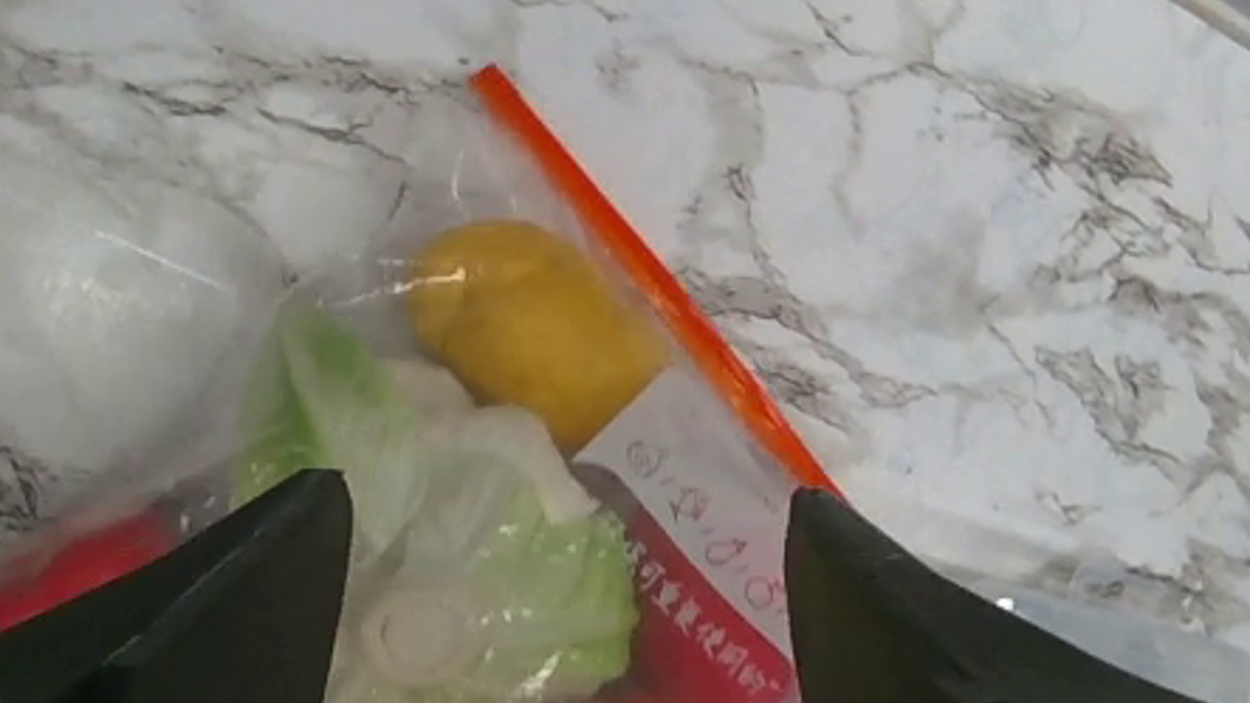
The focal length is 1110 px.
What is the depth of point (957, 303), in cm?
43.8
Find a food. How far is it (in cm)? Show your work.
Location: (517, 328)
Opposite edges: (437, 240), (624, 408)
Apparent span = √((624 - 437)² + (408 - 240)²) = 251 px
Real span ≈ 7.4 cm
Distance = focal length · real span / apparent span = 1110 · 7.4 / 251 = 32.7 cm
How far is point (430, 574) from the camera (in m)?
0.283
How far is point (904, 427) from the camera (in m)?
0.432
